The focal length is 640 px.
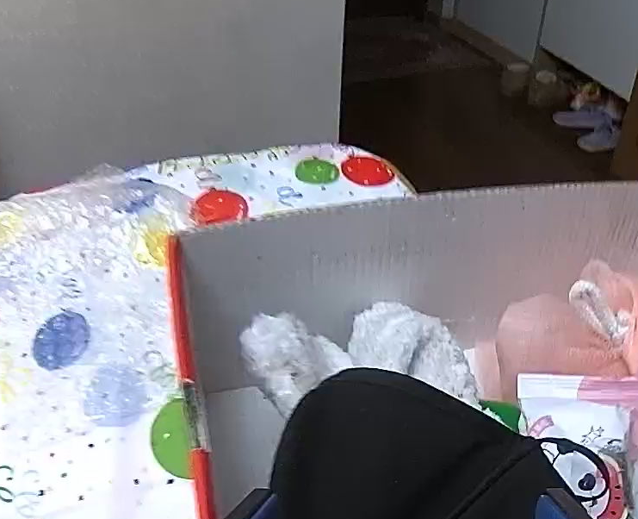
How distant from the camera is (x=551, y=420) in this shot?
265 millimetres

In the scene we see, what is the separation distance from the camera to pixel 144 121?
1.206m

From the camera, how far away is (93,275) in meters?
0.418

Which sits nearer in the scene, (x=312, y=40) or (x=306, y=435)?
(x=306, y=435)

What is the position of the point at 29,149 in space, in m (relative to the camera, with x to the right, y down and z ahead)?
(-0.554, -0.221, 1.137)

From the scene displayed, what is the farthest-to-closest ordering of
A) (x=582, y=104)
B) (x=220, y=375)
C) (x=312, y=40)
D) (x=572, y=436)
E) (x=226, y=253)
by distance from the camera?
(x=582, y=104) → (x=312, y=40) → (x=220, y=375) → (x=226, y=253) → (x=572, y=436)

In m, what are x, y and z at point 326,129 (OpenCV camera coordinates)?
(0.013, -0.282, 1.389)

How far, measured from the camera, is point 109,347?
1.216 feet

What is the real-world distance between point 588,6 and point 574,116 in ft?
1.399

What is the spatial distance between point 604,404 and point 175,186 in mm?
356

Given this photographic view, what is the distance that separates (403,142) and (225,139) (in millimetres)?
931

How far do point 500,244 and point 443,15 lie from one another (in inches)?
113.90

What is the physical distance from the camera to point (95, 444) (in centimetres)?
31.8

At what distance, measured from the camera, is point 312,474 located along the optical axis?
0.667 ft

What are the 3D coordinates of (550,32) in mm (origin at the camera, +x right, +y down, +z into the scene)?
(877, -922, 2328)

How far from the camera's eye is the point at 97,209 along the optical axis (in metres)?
0.474

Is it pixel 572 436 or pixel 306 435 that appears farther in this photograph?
pixel 572 436

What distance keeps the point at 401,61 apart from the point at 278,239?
2.479 metres

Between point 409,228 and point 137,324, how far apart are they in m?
0.181

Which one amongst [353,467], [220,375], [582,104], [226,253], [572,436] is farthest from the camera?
[582,104]

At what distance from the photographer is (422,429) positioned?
0.718 ft

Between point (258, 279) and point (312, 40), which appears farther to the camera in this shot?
point (312, 40)

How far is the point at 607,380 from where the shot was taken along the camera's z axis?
273 millimetres
